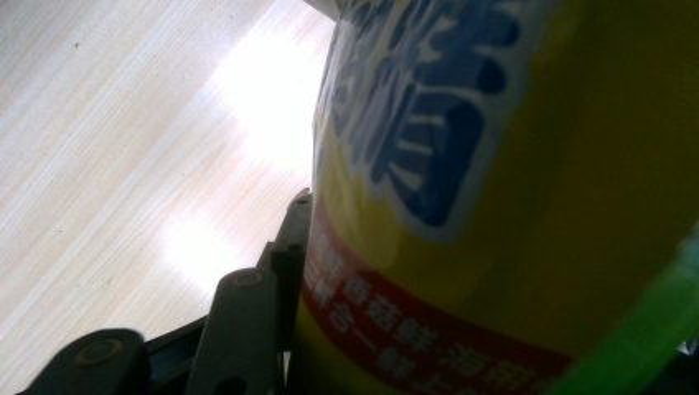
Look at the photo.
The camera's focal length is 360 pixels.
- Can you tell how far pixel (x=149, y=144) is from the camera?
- 8.4 in
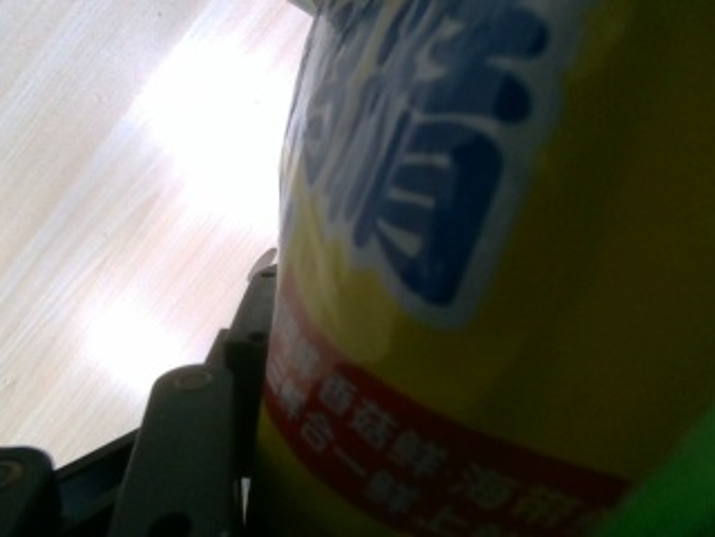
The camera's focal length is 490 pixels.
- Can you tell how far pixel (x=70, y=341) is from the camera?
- 10.7 in
